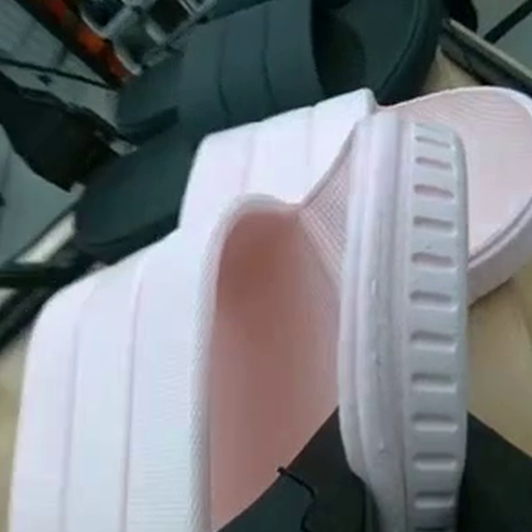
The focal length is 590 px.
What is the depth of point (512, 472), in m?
0.074
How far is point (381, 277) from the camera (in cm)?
8.1
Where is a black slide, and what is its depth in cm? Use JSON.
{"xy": [294, 51], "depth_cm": 27.8}
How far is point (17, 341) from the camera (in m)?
0.804
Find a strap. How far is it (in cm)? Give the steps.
Pixel: (250, 81)
Opposite edges: (181, 83), (312, 44)
Span in the image = sqrt((312 - 181)^2 + (83 - 44)^2) = 137 px
Real span: about 6.8 cm
Distance from the camera = focal length * real span / span in the image = 590 * 6.8 / 137 = 29.3 cm
